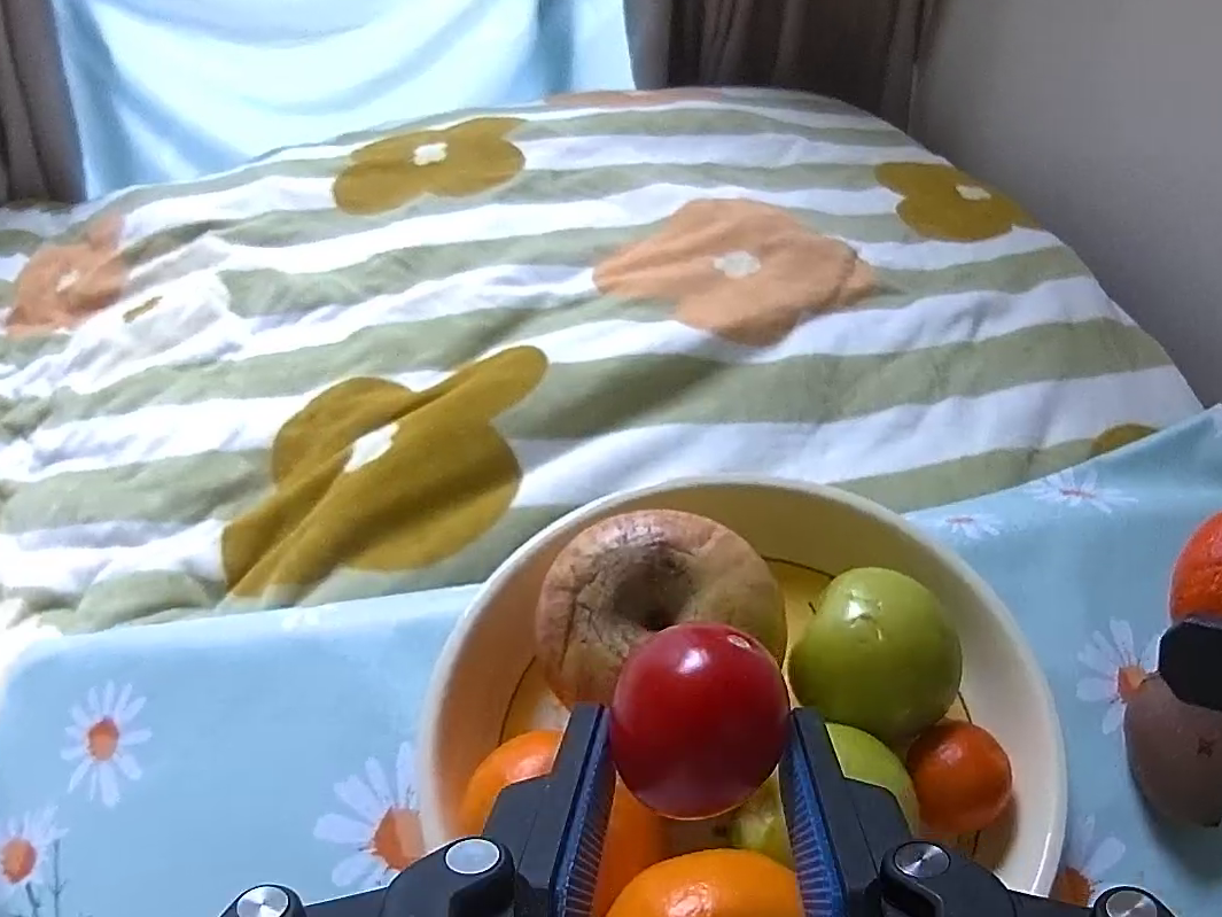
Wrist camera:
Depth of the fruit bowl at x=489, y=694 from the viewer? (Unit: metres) 0.216 metres
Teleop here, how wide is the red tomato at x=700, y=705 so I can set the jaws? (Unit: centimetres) 2.8 centimetres
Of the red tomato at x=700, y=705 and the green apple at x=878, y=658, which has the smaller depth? the red tomato
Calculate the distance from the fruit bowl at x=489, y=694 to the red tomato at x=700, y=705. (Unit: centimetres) 13.3 centimetres
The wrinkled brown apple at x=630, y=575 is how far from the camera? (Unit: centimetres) 18.9 centimetres
